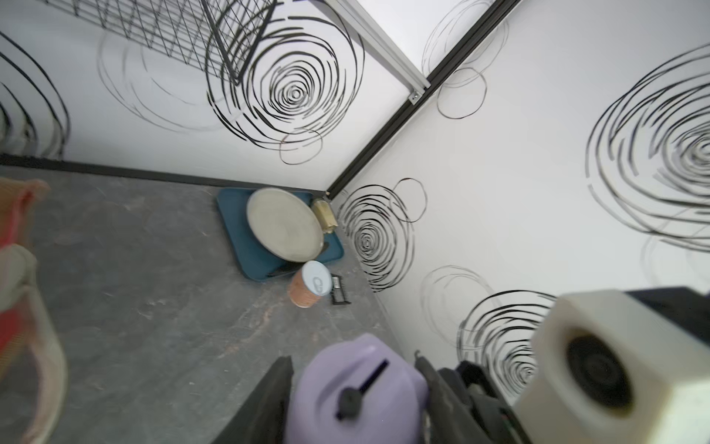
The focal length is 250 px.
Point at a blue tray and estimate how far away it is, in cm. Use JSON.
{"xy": [237, 230], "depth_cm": 52.3}
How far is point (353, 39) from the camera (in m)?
0.477
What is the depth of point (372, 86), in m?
0.595
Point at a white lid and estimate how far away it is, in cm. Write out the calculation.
Location: (309, 283)
Edges: (305, 263), (329, 293)
Apparent span = sqrt((329 - 305)^2 + (293 - 263)^2) = 38 px
Physical span: about 7.9 cm
Depth = focal length * physical span / apparent span = 250 * 7.9 / 38 = 52.0 cm
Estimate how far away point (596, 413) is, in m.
0.079
